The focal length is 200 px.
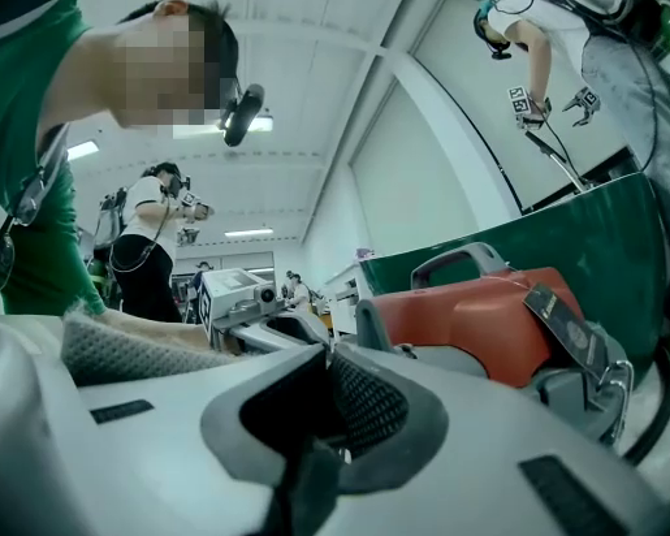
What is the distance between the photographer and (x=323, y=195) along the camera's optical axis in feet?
12.309

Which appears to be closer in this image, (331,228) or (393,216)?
(393,216)

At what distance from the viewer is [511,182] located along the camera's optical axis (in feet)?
2.925

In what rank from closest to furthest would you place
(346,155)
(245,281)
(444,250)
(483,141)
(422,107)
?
(245,281)
(444,250)
(483,141)
(422,107)
(346,155)

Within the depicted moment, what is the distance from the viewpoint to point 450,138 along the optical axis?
41.16 inches

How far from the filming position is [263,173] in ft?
10.344

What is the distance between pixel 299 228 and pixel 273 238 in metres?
0.759

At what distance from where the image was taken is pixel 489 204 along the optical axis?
91.0cm

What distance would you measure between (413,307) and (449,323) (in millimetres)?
28

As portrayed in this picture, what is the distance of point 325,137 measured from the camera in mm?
2611

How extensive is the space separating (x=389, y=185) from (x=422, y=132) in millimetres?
683

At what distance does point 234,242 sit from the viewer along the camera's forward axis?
4.859 metres

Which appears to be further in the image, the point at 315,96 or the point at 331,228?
the point at 331,228

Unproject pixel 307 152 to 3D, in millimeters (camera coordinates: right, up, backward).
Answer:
(-450, 1883, -2884)

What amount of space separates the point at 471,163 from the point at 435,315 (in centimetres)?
130.3

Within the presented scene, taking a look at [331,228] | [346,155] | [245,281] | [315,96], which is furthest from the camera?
[331,228]

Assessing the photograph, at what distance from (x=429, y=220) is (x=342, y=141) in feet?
6.323

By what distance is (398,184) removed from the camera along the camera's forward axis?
189.2 cm

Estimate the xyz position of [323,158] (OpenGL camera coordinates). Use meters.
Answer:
(-0.196, 1.845, -2.998)

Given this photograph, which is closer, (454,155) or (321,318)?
(454,155)

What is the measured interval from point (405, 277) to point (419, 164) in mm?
1416

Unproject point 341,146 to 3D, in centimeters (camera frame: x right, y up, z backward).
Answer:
(10.3, 184.9, -266.3)

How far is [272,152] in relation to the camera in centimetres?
271.7
